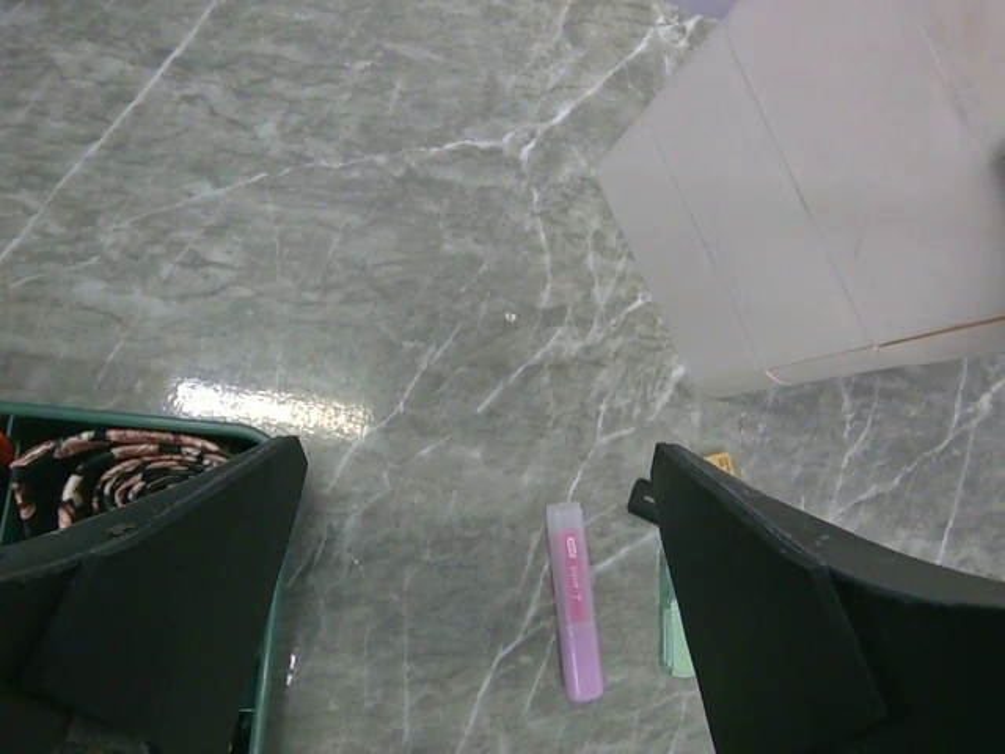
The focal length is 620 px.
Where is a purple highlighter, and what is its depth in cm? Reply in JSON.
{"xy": [567, 530], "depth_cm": 38.1}
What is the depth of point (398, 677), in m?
0.357
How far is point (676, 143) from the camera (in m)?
0.352
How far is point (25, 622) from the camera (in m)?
0.063
